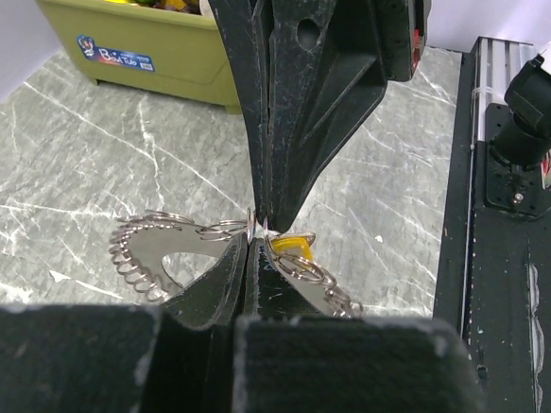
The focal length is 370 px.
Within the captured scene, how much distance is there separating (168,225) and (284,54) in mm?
103

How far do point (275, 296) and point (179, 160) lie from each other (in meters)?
0.467

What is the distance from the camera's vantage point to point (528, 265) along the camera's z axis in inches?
17.09

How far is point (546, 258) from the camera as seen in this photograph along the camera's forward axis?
0.439 meters

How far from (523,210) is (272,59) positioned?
471 millimetres

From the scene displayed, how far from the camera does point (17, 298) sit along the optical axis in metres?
0.412

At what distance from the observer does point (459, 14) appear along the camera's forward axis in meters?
0.669

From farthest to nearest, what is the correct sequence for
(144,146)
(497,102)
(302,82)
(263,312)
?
(497,102), (144,146), (302,82), (263,312)

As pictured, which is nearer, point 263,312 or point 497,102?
point 263,312

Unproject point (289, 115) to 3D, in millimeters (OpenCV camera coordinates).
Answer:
(5, -31, 126)

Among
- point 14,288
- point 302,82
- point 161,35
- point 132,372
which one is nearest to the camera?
point 132,372

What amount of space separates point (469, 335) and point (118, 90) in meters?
0.611

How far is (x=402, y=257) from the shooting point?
0.444 metres

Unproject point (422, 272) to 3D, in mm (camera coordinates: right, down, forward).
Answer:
(171, 77, 434)

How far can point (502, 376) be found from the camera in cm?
37.1

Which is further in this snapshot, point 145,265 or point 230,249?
point 145,265

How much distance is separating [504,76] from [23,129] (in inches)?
31.05

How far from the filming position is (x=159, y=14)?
1.417 feet

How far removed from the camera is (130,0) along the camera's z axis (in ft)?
1.920

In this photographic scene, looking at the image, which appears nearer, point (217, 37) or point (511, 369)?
point (511, 369)

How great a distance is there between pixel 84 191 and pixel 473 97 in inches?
24.11

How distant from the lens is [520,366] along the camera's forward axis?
14.79 inches

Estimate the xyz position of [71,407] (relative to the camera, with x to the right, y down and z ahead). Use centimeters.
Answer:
(-1.6, 1.6, 2.8)
